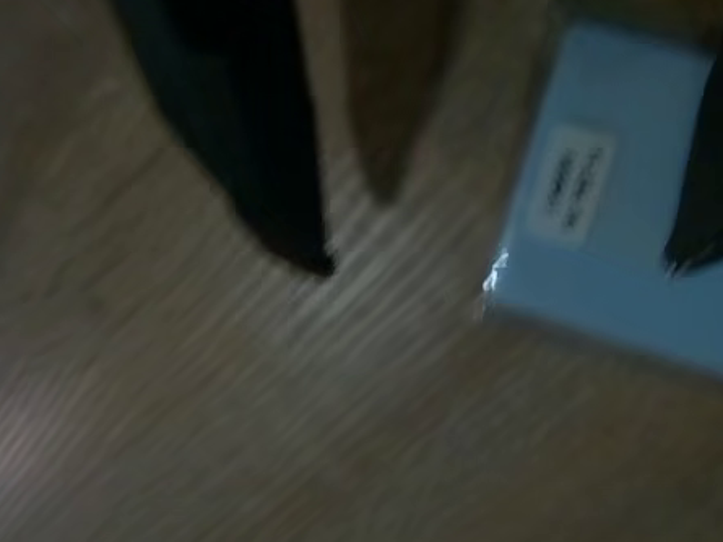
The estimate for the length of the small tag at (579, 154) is 2.0 cm.
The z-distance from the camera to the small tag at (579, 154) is 11.4 cm.
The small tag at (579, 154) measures 1.2 cm across.
